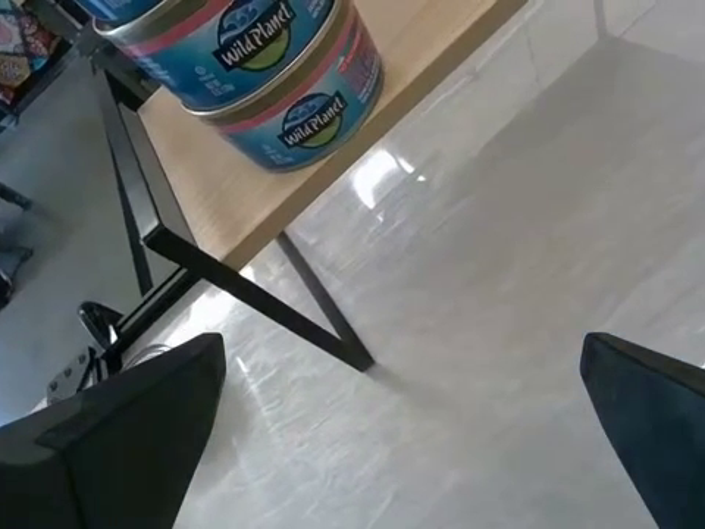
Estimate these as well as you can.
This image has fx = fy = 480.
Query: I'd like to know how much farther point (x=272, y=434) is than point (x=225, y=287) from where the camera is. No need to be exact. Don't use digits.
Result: Five inches.
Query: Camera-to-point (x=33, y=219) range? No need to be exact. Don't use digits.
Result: One hundred twenty-nine inches.
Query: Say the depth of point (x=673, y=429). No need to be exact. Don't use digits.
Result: Three inches.
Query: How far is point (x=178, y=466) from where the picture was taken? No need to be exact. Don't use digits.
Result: Three inches.
